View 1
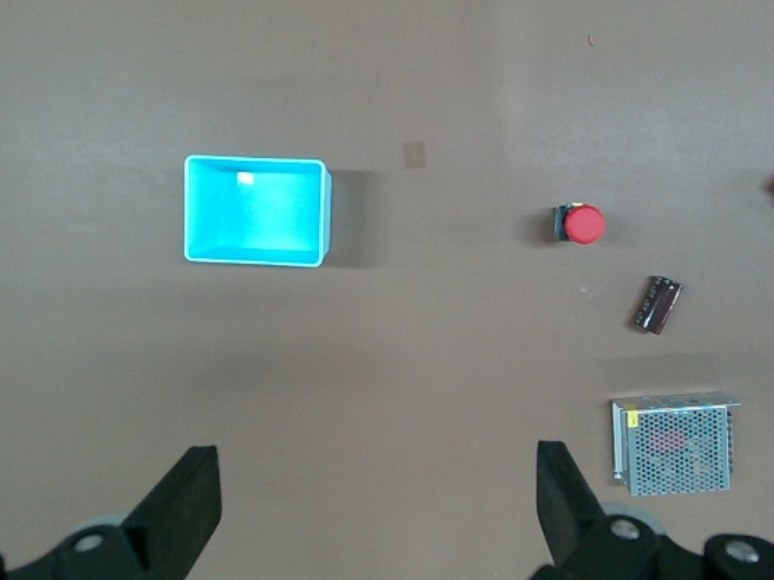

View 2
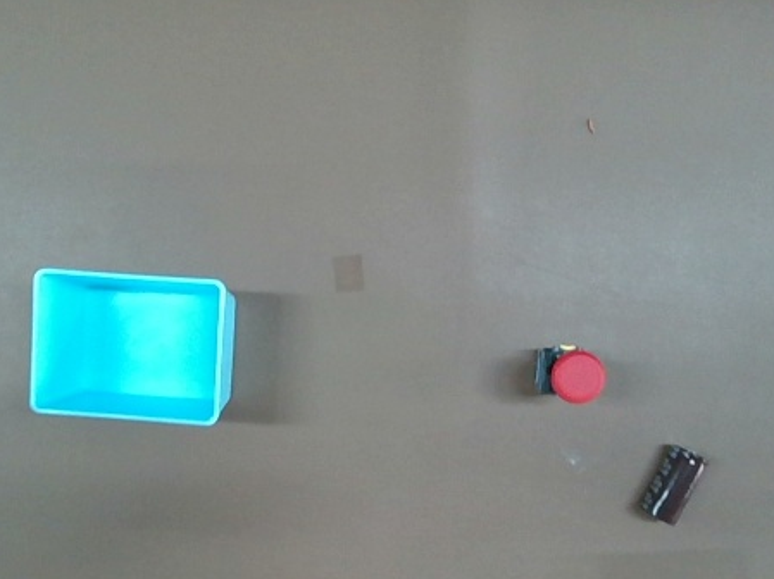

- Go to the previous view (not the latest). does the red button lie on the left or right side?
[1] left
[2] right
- [2]
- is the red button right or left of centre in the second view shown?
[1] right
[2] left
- [1]
